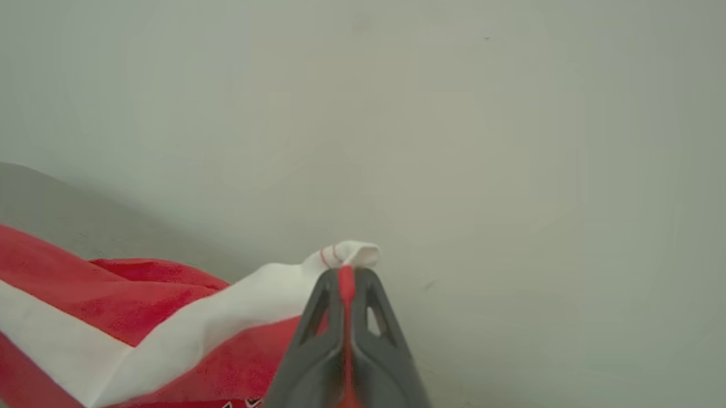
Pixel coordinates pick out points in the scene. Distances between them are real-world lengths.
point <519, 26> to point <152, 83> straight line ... 40.0 centimeters
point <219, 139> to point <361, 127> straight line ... 17.8 centimeters
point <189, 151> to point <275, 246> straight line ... 15.3 centimeters
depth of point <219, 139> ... 48.1 centimeters
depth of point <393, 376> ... 7.0 centimeters
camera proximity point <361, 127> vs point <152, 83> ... point <361, 127>
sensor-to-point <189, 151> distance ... 50.9 centimeters
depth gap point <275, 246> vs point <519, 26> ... 18.4 centimeters
